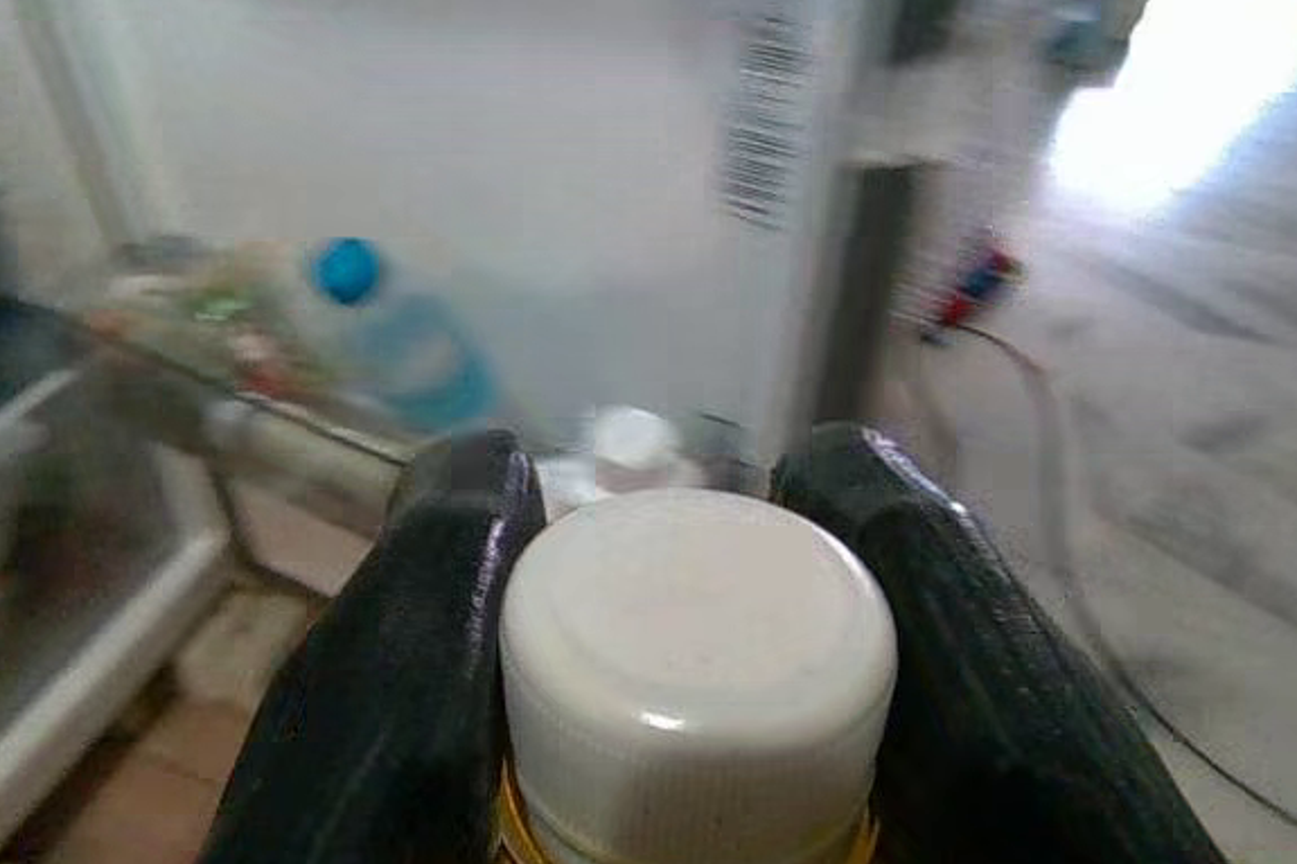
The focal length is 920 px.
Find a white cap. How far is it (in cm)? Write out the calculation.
Pixel: (698, 644)
Opposite edges: (508, 710), (885, 710)
Size in the image = 885 − 508 = 377 px
True size ≈ 2.5 cm
Distance from the camera = focal length × true size ÷ size in the image = 920 × 2.5 ÷ 377 = 6.1 cm
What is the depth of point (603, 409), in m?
0.521
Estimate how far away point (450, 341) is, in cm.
53.0
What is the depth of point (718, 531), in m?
0.071
